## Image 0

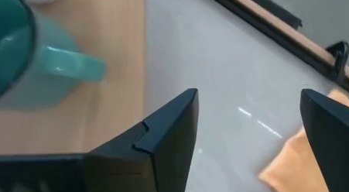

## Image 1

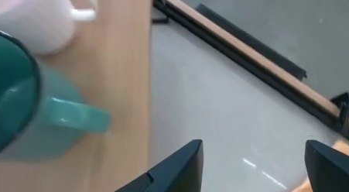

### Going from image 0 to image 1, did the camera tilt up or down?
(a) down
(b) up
b

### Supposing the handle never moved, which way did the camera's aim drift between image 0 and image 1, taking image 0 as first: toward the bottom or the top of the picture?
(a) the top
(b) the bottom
a

